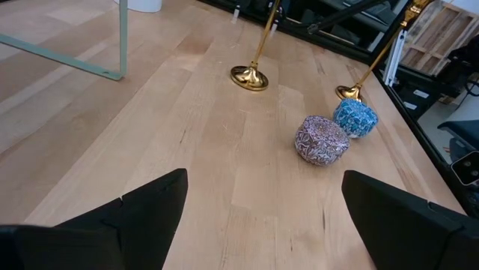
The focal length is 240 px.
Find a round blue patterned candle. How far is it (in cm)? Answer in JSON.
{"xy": [355, 116], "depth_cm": 36.7}
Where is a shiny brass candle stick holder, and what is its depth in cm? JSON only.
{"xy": [248, 78], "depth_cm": 40.0}
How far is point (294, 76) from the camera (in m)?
0.487
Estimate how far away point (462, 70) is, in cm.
70.6
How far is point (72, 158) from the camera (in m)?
0.213
